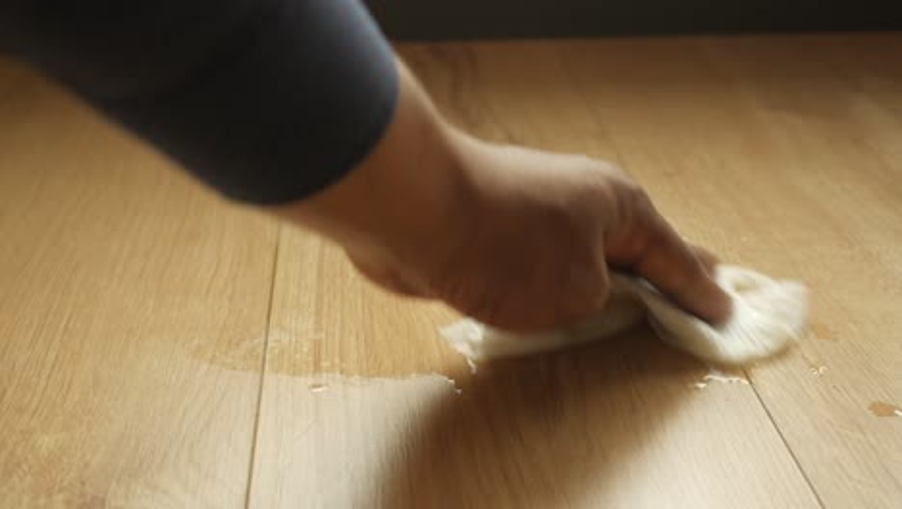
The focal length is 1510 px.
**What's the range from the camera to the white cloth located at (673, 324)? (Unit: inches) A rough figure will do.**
I'd say 28 in.

